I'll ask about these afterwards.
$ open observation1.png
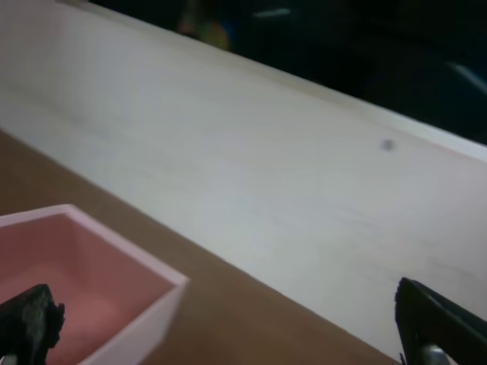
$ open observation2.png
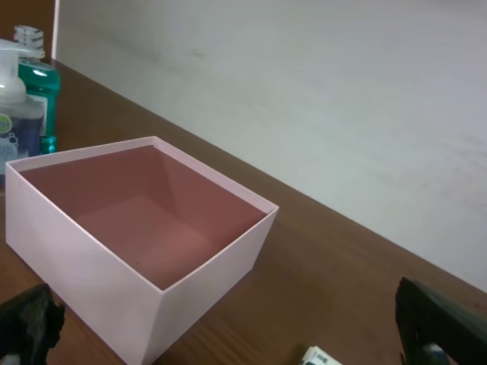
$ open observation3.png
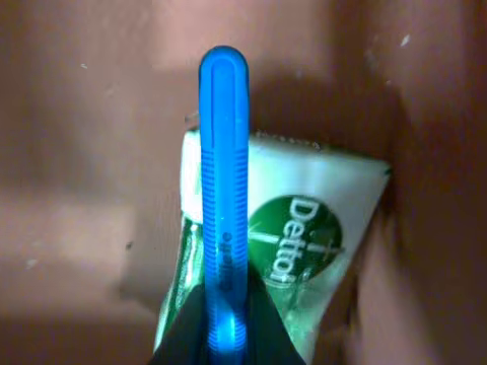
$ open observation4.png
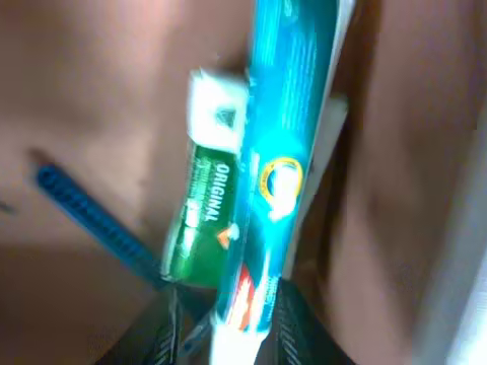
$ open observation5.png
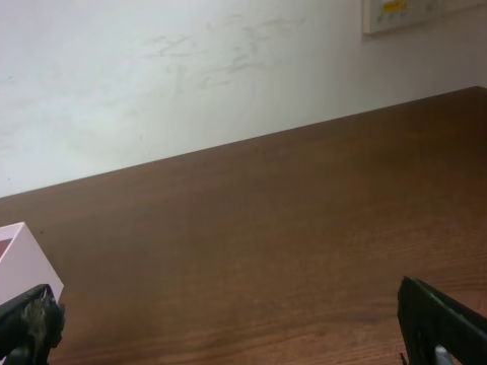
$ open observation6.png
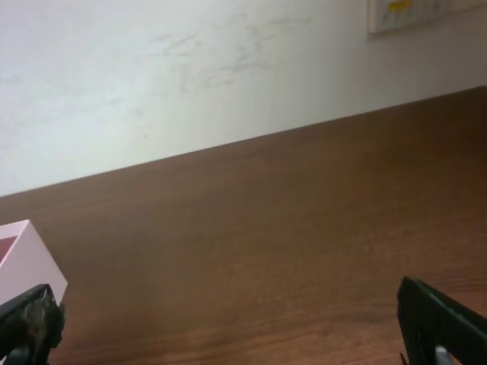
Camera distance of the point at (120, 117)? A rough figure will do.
Roughly 572 millimeters

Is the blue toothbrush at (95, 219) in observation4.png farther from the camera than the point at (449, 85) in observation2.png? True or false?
False

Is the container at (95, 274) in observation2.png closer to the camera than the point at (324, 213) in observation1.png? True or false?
True

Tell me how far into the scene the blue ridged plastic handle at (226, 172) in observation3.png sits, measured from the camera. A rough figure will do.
Roughly 70 millimeters

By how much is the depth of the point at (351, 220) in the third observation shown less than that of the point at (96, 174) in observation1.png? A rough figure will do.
667 millimeters

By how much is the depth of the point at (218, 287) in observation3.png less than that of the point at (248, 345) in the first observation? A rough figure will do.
386 millimeters

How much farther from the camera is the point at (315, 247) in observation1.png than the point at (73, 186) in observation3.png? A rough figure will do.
514 millimeters

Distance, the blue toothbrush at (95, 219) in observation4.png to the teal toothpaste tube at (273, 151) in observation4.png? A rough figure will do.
Roughly 100 millimeters

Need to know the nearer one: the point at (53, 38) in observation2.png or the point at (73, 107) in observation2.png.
The point at (73, 107) in observation2.png

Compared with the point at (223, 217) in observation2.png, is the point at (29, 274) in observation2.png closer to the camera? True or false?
True

